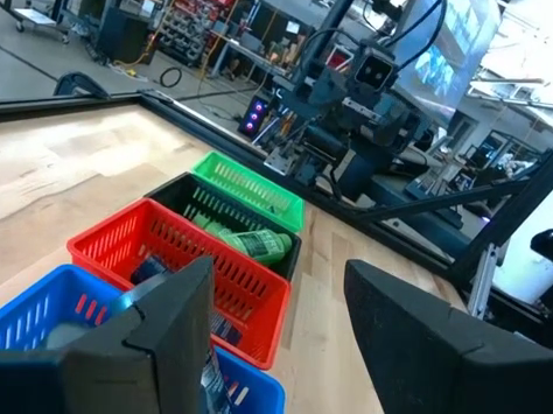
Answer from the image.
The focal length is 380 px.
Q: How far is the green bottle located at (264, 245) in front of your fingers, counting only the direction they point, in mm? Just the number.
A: 234
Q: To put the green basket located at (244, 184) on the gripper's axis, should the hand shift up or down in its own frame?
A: down
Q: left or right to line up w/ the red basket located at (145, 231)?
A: left
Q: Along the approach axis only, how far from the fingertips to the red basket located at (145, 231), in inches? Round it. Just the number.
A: 8
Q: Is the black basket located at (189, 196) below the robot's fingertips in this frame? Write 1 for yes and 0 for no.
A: 0
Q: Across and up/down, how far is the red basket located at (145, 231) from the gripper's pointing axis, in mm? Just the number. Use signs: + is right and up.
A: (-101, -81)
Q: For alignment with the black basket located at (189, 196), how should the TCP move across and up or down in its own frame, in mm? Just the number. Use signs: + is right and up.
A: (-76, -81)
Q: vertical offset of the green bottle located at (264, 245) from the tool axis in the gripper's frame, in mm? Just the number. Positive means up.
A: -104
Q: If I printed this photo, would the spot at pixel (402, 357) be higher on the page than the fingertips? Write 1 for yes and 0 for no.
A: 0
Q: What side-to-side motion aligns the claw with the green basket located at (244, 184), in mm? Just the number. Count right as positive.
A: -14
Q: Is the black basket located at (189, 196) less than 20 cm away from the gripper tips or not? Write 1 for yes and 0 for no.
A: 0
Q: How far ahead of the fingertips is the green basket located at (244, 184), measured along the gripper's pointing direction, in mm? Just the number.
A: 398
